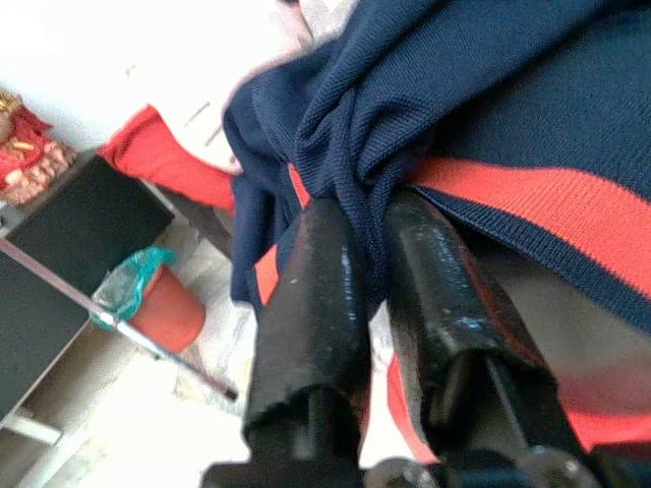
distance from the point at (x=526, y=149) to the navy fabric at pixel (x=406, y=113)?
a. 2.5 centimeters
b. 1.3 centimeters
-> a. 2.5 centimeters
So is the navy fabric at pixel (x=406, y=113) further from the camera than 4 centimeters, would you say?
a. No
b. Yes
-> b. Yes
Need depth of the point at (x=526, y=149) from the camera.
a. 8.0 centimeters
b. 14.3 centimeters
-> a. 8.0 centimeters
